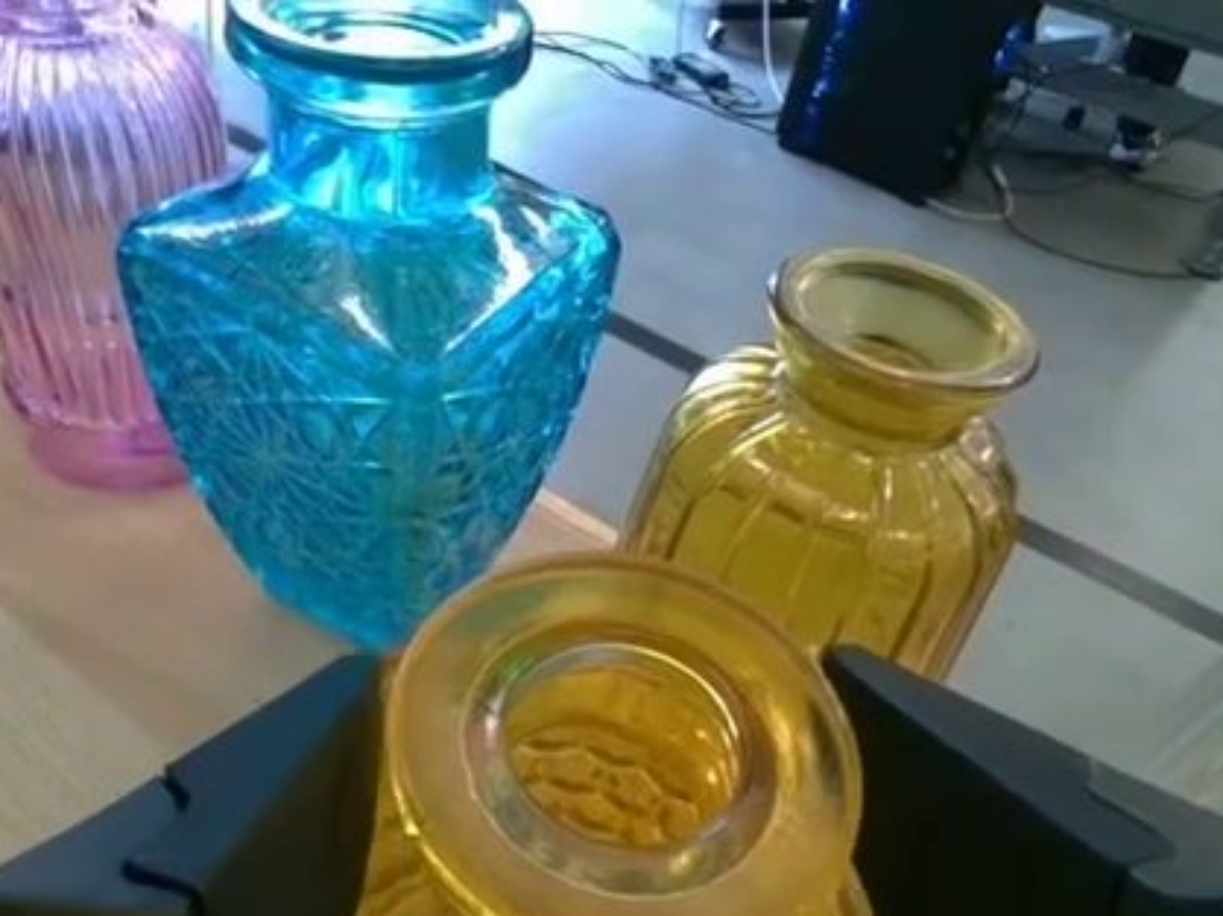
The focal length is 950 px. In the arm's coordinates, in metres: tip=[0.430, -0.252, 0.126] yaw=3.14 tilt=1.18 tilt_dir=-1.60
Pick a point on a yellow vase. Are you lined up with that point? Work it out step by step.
Yellow vase: at (615, 791)
Where the gripper would land, going straight down: (605, 688)
Offset right in the picture ≈ -0.001 m
Offset up in the picture ≈ -0.017 m
Picture right, in the arm's axes = (cos(yaw), sin(yaw)) = (cos(3.14), sin(3.14)) = (-1.000, 0.002)
Picture up, in the arm's axes = (-sin(yaw), cos(yaw)) = (-0.002, -1.000)
Move = offset right × picture right + offset up × picture up = -0.001 × (-1.000, 0.002) + (-0.017) × (-0.002, -1.000) = (0.001, 0.017) m
New position = tip + move = (0.430, -0.252) + (0.001, 0.017) = (0.431, -0.235) m
Length of the move = √(0.001² + 0.017²) = 0.017 m
Lined up (within 0.02 m)? 0.017 < 0.02, so yes
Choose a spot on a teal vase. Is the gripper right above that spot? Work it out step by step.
Teal vase: at (370, 349)
Where the gripper would land, going straight down: (605, 688)
Offset right in the picture ≈ -0.033 m
Offset up in the picture ≈ 0.057 m
Picture right, in the arm's axes = (cos(yaw), sin(yaw)) = (cos(3.14), sin(3.14)) = (-1.000, 0.002)
Picture up, in the arm's axes = (-sin(yaw), cos(yaw)) = (-0.002, -1.000)
Move = offset right × picture right + offset up × picture up = -0.033 × (-1.000, 0.002) + 0.057 × (-0.002, -1.000) = (0.033, -0.057) m
New position = tip + move = (0.430, -0.252) + (0.033, -0.057) = (0.463, -0.309) m
Length of the move = √(0.033² + (-0.057)²) = 0.066 m
Lined up (within 0.02 m)? 0.066 ≥ 0.02, so no
